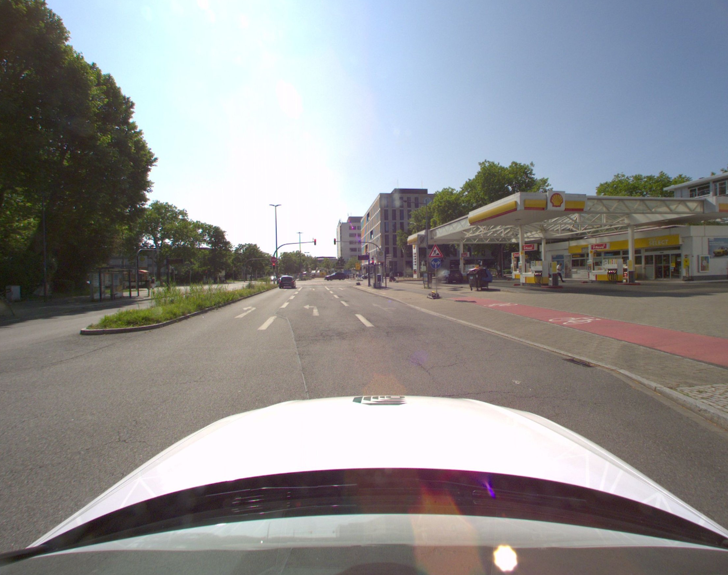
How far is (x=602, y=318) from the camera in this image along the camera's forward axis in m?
8.89

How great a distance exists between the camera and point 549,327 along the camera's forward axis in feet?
27.5

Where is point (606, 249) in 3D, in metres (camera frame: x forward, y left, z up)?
(30.59, -23.96, 3.71)

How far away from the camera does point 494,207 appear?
2144cm

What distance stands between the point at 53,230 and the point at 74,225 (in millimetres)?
2484

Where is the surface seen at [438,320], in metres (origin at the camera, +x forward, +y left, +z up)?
(10.62, -2.52, -1.08)

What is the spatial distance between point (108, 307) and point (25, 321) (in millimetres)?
7151

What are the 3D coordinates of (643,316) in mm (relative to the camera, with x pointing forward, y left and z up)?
(8901, -8015, -817)

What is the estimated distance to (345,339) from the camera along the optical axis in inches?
300

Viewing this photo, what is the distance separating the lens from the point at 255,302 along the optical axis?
18.6 metres

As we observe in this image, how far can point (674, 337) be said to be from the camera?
6422 mm

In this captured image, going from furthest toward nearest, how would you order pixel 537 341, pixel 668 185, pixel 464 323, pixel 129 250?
pixel 129 250 → pixel 668 185 → pixel 464 323 → pixel 537 341

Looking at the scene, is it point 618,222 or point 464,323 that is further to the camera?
point 618,222

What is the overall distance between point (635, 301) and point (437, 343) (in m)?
10.2

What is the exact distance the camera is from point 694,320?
7981mm

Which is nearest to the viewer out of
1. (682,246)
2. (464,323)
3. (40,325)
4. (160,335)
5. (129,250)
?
(160,335)

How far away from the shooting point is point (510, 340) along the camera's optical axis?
7371 mm

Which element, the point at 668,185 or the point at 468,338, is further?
the point at 668,185

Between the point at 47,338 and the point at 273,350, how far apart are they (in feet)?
22.2

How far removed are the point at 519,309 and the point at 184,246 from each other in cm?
7706

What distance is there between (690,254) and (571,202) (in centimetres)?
1361

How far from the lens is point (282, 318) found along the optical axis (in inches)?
453

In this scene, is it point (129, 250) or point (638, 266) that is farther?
point (129, 250)
